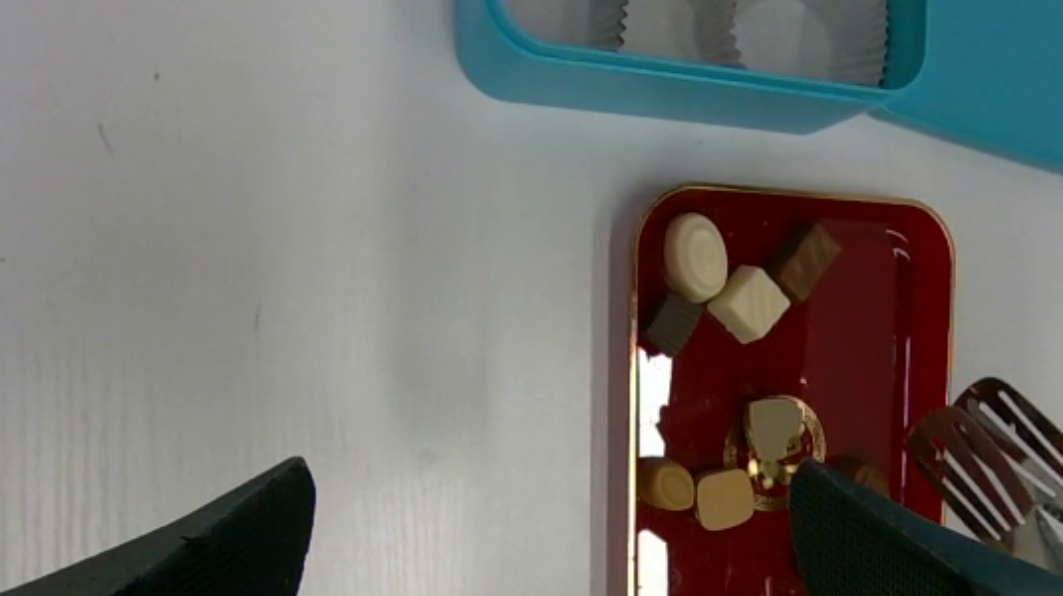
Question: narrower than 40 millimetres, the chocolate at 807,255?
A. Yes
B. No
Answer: A

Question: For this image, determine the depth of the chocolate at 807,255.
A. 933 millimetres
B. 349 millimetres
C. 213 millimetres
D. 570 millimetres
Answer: B

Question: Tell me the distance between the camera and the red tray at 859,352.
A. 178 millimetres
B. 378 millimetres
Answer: B

